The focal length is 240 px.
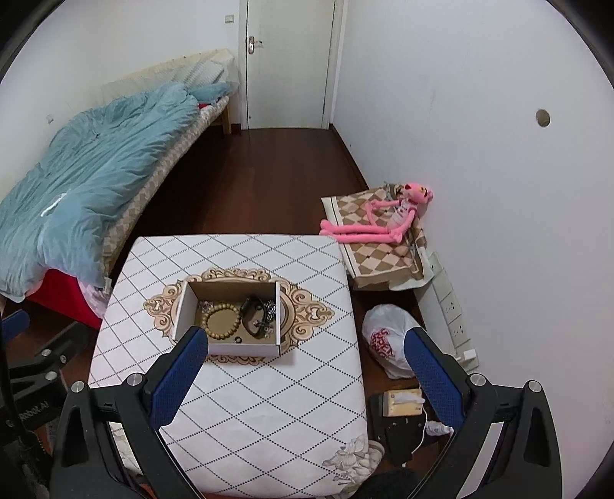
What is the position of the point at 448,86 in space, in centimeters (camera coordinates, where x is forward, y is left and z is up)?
(53.3, -49.0, 59.8)

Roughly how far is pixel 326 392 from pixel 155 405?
36.4 cm

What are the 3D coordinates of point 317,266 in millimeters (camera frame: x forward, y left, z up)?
(537, -29, -13)

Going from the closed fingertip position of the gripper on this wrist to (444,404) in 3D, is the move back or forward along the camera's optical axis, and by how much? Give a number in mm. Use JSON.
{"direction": "back", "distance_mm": 63}

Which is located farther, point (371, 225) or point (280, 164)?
point (280, 164)

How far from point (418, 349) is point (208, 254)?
1.746ft

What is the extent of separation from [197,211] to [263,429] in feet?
4.221

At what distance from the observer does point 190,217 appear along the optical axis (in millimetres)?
1271

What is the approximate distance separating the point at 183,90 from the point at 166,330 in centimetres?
165.8

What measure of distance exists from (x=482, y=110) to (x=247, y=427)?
3.055 feet

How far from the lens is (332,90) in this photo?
191.9 cm

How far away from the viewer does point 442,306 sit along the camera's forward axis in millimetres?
728

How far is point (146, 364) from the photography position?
35.4cm

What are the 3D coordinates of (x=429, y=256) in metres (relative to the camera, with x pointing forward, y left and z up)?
(0.809, -0.471, 0.015)

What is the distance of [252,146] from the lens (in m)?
1.917

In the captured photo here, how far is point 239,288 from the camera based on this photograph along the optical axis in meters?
0.429

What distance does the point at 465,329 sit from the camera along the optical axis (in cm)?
59.4

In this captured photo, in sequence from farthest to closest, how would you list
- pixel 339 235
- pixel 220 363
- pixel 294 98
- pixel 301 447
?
pixel 294 98 → pixel 339 235 → pixel 220 363 → pixel 301 447

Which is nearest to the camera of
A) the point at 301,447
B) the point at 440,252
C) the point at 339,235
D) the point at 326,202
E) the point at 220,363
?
the point at 301,447

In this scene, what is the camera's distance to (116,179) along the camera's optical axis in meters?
0.572

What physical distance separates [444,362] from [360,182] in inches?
63.91

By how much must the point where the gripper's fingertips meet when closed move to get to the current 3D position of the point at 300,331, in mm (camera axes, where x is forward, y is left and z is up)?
(307, 10, -97)

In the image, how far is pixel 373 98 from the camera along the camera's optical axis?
1.153 metres

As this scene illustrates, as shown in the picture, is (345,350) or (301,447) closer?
(301,447)

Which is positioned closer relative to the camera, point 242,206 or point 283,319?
point 283,319

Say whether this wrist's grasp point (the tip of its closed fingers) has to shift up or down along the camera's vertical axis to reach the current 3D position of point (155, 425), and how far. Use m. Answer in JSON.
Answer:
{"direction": "down", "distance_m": 0.020}

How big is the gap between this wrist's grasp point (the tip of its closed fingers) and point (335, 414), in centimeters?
30.9
